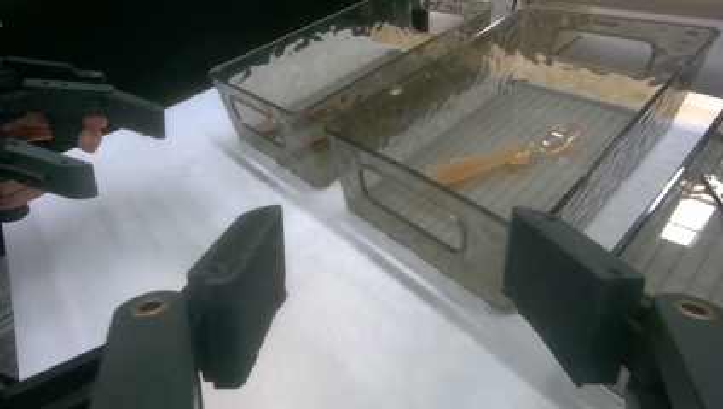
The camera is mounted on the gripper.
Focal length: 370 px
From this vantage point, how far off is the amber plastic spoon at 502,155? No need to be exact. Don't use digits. thirty centimetres
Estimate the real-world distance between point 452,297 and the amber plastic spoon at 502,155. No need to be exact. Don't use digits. thirteen centimetres
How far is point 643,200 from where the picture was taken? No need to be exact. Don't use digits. twenty-six centimetres
